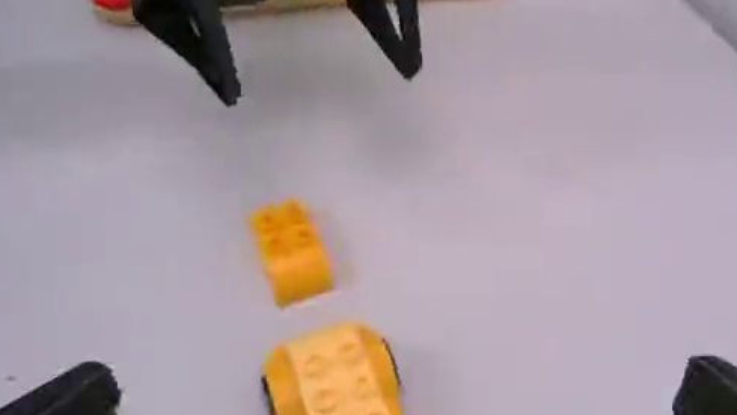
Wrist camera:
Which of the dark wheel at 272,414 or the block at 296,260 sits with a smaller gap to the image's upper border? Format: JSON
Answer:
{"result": "the block"}
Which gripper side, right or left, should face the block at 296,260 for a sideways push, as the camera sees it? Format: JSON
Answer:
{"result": "left"}
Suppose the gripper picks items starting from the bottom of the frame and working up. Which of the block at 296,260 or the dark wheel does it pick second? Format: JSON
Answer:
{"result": "the block"}
